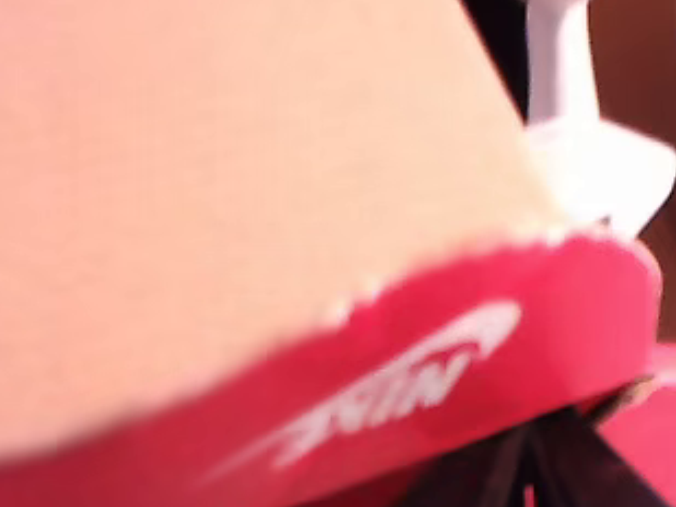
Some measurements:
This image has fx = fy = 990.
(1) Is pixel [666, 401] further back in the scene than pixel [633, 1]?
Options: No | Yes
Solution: No
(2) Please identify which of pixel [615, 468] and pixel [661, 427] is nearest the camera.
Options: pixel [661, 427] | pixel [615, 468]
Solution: pixel [615, 468]
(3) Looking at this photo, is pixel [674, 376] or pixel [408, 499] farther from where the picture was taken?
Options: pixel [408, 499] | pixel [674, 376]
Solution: pixel [674, 376]
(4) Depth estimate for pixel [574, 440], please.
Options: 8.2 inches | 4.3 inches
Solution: 4.3 inches
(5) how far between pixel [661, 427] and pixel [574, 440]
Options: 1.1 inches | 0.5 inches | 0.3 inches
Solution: 1.1 inches
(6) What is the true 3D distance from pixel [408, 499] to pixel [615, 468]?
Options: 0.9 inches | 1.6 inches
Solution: 0.9 inches
